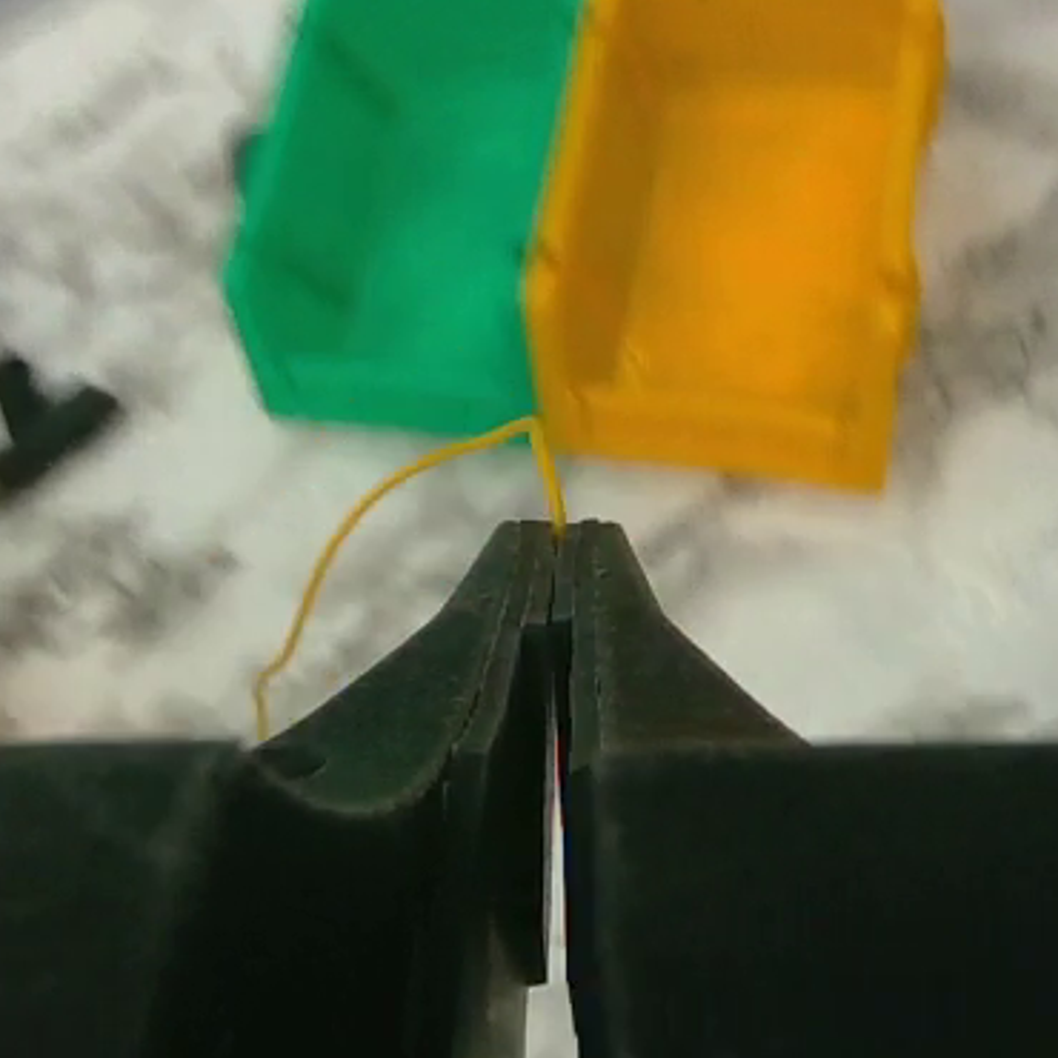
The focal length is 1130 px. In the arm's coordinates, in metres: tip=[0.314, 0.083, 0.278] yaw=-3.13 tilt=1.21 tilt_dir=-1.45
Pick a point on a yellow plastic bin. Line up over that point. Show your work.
Yellow plastic bin: pixel (724, 270)
Spot straight below the gripper: (820, 691)
Gap right in the picture ≈ -0.024 m
Gap up in the picture ≈ 0.159 m
Picture right, in the arm's axes = (cos(yaw), sin(yaw)) = (cos(-3.13), sin(-3.13)) = (-1.000, -0.012)
Picture up, in the arm's axes = (-sin(yaw), cos(yaw)) = (0.012, -1.000)
Move = gap right * picture right + gap up * picture up = -0.024 * (-1.000, -0.012) + 0.159 * (0.012, -1.000) = (0.026, -0.159) m
New position = tip + move = (0.314, 0.083) + (0.026, -0.159) = (0.340, -0.076) m
Length of the move = sqrt(0.026^2 + (-0.159)^2) = 0.161 m
Lined up before moving (within 0.02 m)? 0.161 >= 0.02, so no
